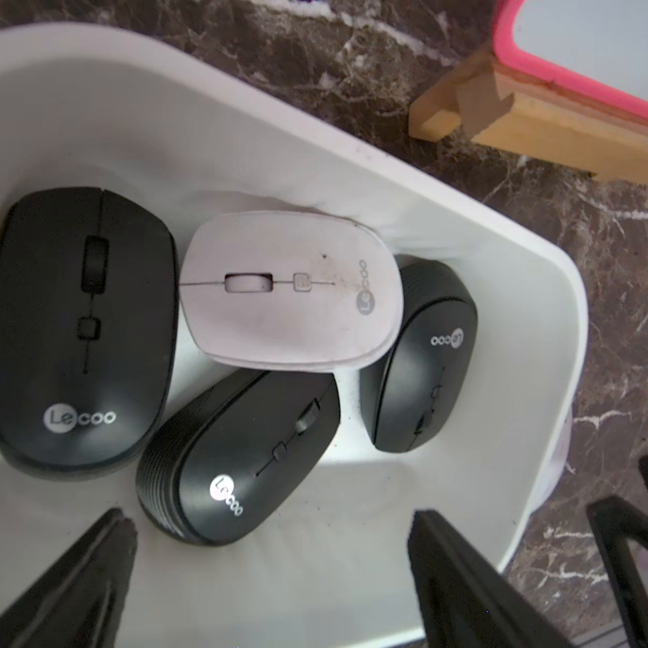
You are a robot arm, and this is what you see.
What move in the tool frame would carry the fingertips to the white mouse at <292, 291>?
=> Right by 0.8 centimeters; up by 3.7 centimeters; forward by 6.2 centimeters
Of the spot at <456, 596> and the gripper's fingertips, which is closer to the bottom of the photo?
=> The spot at <456, 596>
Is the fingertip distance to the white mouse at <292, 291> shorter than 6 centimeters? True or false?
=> False
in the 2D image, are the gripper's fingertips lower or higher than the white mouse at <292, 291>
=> Lower
